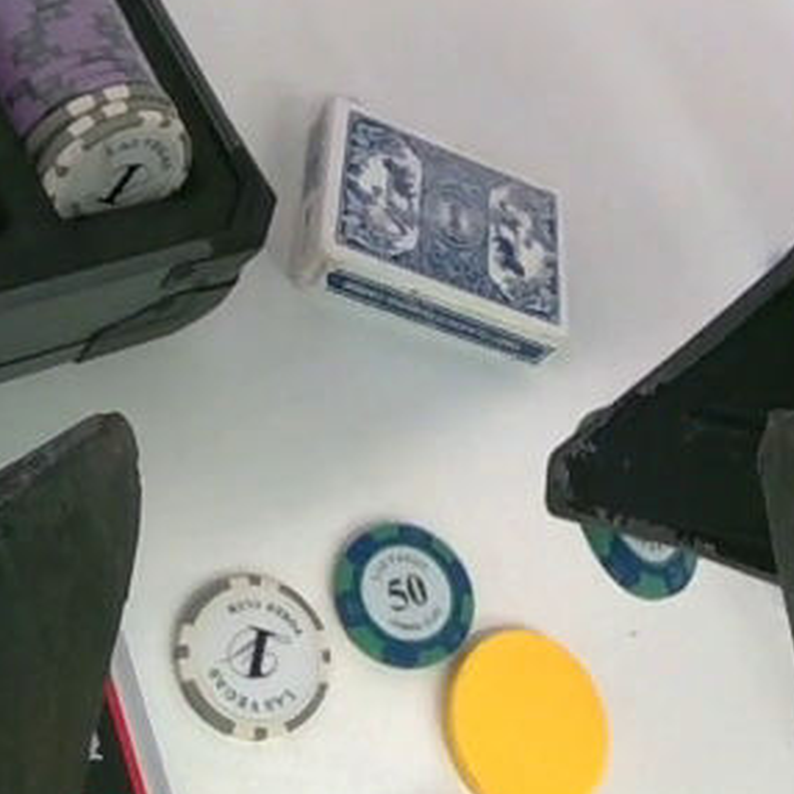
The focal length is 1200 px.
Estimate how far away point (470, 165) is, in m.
0.40
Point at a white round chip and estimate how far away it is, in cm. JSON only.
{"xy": [248, 651], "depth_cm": 29.1}
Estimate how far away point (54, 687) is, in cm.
11.7
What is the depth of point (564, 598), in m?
0.35
